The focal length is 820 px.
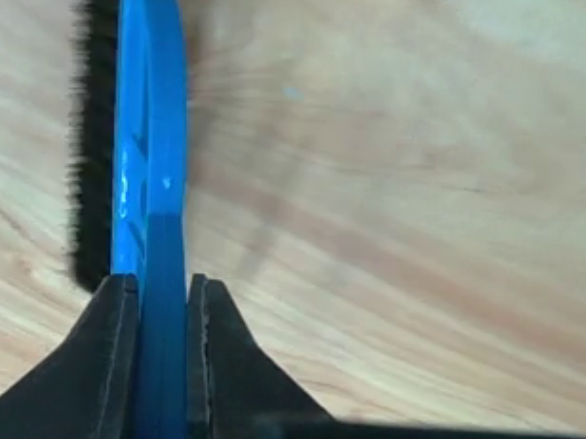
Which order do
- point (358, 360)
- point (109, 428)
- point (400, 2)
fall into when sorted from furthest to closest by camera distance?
point (358, 360), point (400, 2), point (109, 428)

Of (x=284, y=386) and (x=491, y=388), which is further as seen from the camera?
(x=491, y=388)

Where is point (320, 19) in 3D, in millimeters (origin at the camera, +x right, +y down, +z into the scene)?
(7, -54, 223)

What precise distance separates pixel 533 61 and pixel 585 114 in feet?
0.067

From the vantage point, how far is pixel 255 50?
0.226m

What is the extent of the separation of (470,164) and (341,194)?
0.036 metres

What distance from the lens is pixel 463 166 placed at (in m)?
0.238

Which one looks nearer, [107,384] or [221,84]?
[107,384]

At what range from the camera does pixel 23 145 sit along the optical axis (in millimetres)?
236

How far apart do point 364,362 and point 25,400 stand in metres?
0.183

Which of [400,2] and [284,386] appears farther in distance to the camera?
[400,2]

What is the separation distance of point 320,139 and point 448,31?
44mm

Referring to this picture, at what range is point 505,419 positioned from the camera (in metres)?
0.268

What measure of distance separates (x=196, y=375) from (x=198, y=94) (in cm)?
14.1

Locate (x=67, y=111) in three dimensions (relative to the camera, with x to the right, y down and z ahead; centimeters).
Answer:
(-6.6, -3.2, 23.2)

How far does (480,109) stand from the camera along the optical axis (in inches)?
9.13

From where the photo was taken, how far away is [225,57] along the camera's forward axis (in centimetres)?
22.7

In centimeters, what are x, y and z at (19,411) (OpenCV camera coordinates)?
(-2.9, 2.1, 8.5)

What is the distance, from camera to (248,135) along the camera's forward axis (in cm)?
23.5

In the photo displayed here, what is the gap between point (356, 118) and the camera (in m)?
0.233

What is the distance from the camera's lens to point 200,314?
12.2 centimetres

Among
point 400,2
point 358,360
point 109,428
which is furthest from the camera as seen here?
point 358,360

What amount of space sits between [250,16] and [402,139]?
55 mm
